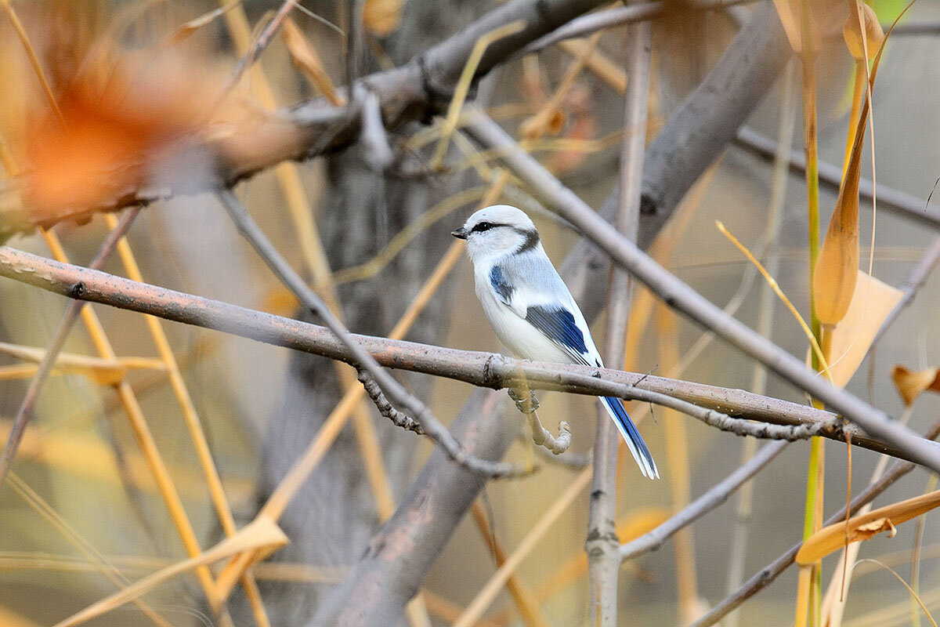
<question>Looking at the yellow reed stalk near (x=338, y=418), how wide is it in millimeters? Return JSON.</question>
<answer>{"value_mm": 7}</answer>
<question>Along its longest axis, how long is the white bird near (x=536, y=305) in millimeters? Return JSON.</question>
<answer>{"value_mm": 137}</answer>
